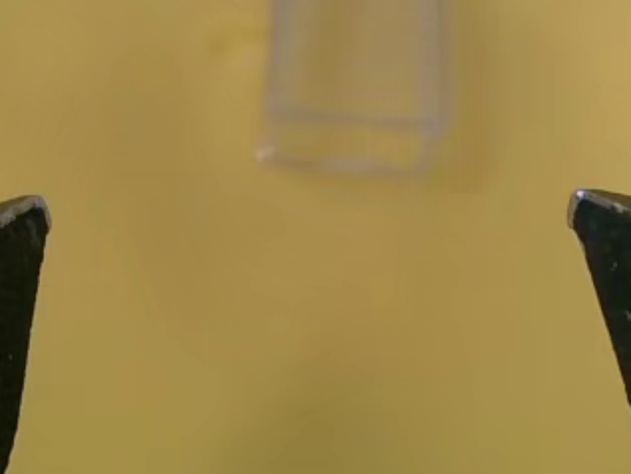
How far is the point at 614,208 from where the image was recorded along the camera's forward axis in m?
0.10

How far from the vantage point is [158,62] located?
0.531ft

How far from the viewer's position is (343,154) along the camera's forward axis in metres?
0.16

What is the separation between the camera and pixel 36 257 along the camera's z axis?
0.10 meters
